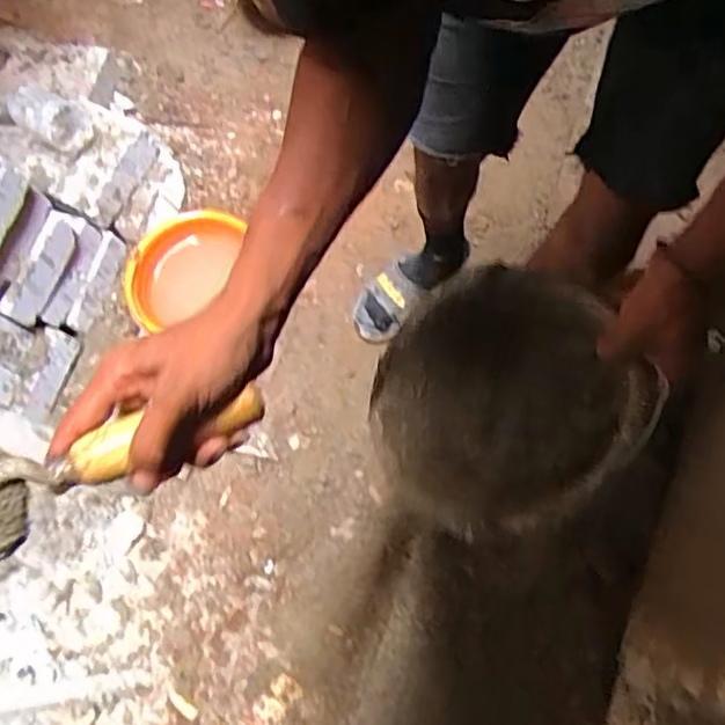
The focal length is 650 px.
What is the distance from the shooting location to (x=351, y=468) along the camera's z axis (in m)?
1.196

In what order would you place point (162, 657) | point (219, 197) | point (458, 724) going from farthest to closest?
1. point (219, 197)
2. point (162, 657)
3. point (458, 724)

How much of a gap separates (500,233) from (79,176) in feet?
2.782

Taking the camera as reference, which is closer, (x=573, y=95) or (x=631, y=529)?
(x=631, y=529)

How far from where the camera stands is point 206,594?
113.7cm

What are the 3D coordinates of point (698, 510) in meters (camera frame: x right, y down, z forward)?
(0.463, 0.203, 0.888)

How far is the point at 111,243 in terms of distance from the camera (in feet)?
4.272

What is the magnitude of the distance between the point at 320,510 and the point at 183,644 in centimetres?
32.4

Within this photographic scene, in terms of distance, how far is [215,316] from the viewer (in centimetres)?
38.3

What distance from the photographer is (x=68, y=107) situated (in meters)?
1.248

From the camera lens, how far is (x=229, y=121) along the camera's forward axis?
1490mm

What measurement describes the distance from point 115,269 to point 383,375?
873 mm

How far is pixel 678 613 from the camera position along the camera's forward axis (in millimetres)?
839

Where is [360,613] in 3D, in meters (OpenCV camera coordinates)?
(-0.003, 0.432, 1.112)

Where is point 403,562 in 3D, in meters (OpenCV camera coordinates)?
(0.072, 0.347, 1.123)

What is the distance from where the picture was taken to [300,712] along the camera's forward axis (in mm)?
1073

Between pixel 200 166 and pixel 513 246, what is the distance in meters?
0.695

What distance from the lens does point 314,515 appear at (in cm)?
120.4

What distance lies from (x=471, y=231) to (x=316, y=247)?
3.155 ft

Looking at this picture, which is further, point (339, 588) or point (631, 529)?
point (339, 588)

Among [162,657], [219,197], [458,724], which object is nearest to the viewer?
[458,724]

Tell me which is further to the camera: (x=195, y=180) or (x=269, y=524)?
(x=195, y=180)

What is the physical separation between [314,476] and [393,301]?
368 mm
